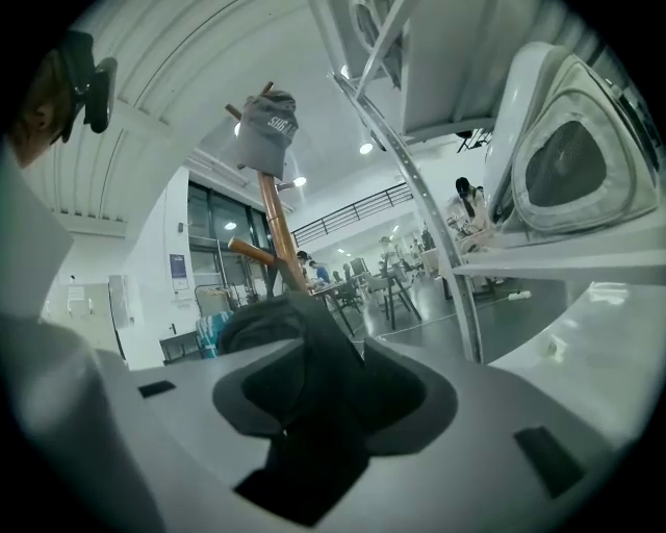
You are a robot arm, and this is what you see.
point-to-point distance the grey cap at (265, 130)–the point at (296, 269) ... 0.29 metres
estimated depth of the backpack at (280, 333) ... 0.20 metres
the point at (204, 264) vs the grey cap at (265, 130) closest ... the grey cap at (265, 130)
